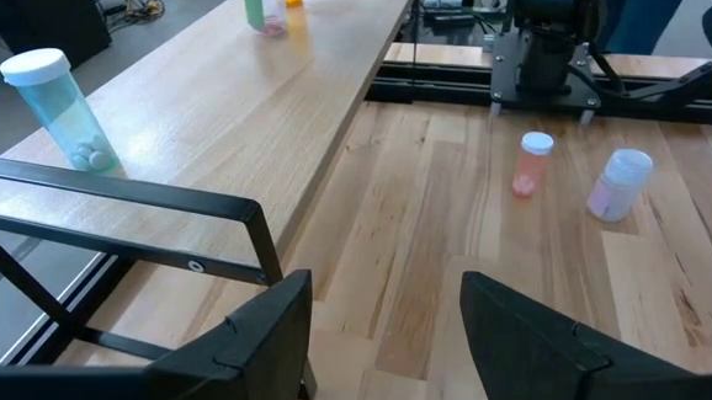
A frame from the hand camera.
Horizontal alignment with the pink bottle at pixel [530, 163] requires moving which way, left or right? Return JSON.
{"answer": "right"}
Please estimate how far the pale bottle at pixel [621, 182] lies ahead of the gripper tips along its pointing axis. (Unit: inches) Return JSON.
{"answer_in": 9}
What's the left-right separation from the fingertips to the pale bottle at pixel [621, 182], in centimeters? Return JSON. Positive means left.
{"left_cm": -21}
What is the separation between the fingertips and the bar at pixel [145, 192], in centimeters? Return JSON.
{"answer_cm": 10}
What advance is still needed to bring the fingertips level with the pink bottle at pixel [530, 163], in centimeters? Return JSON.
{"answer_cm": 27}
